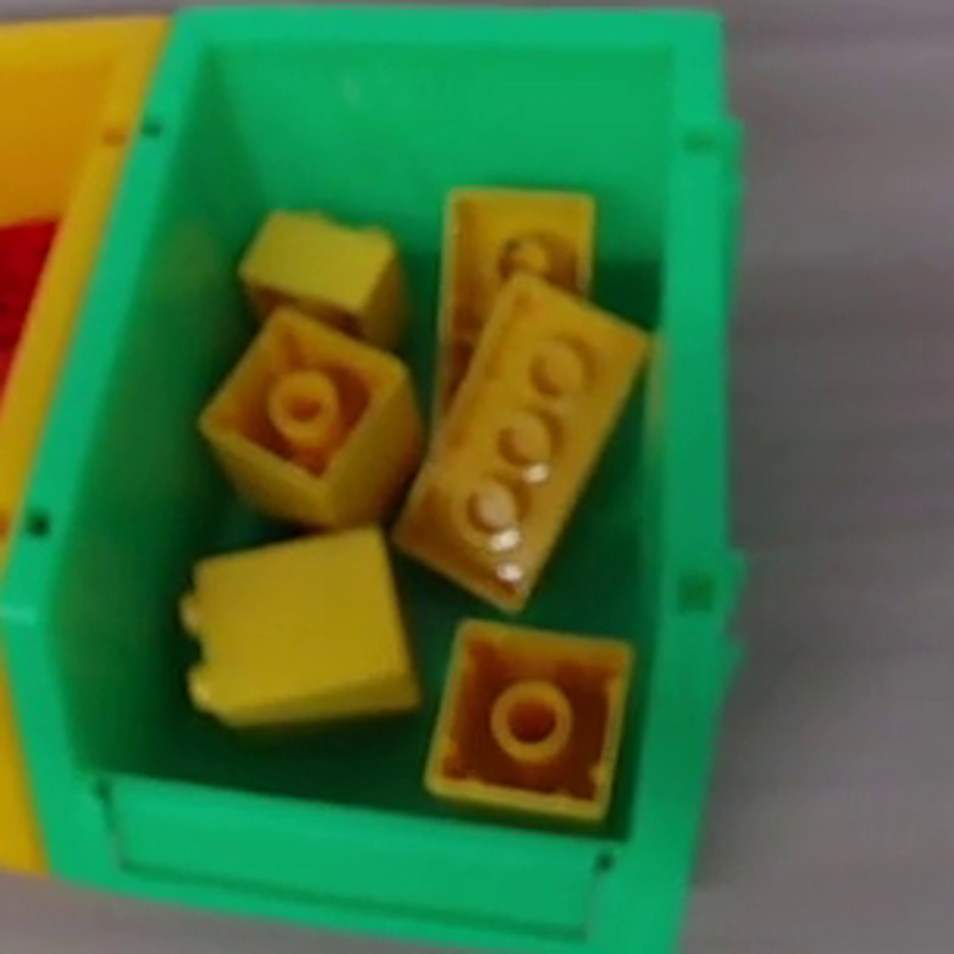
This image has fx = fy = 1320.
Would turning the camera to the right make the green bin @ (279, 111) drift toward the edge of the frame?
yes

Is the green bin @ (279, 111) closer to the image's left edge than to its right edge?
yes

